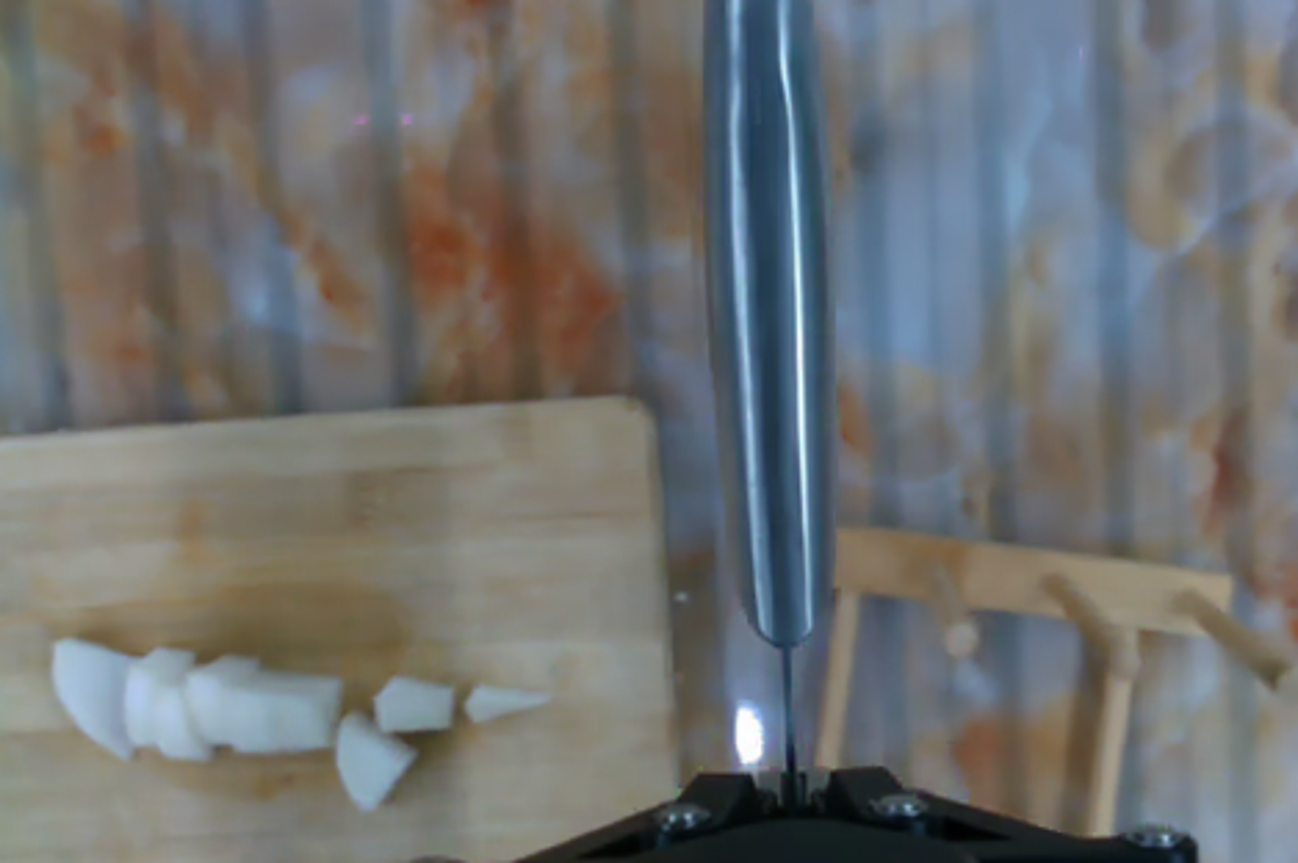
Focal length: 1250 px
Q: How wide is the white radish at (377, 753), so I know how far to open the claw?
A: 0.022m
